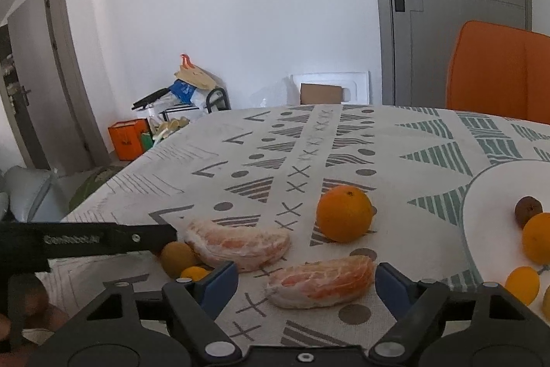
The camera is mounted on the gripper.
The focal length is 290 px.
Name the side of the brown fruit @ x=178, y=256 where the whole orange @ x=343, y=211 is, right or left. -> right
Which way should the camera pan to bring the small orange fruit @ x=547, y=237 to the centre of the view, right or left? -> right
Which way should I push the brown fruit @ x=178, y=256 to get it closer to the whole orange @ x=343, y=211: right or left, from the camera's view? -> right
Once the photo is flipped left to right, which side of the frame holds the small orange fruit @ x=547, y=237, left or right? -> left
